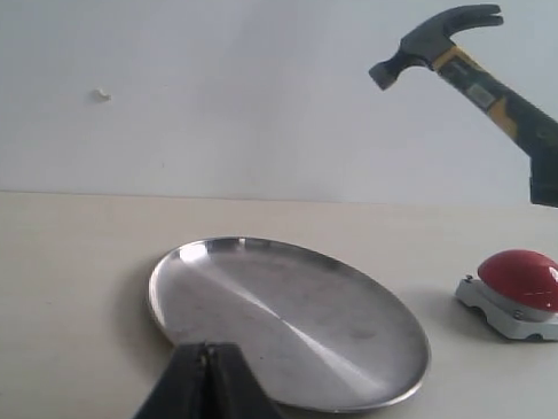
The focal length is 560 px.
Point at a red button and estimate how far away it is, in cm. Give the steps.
Pixel: (521, 276)
Endpoints: (517, 302), (541, 254)
Apparent span = √((541 - 517)² + (302 - 254)²) = 54 px
Actual span ≈ 5.7 cm
Distance from the camera = focal length × actual span / apparent span = 560 × 5.7 / 54 = 59.1 cm
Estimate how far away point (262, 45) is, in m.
0.671
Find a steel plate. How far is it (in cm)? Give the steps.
Pixel: (328, 340)
Endpoints: (167, 255), (416, 389)
Apparent span = √((416 - 167)² + (389 - 255)²) = 283 px
Actual span ≈ 26.1 cm
Distance from the camera = focal length × actual span / apparent span = 560 × 26.1 / 283 = 51.6 cm
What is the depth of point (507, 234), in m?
0.844
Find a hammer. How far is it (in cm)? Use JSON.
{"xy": [494, 95], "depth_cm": 41.2}
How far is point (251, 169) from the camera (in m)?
0.759
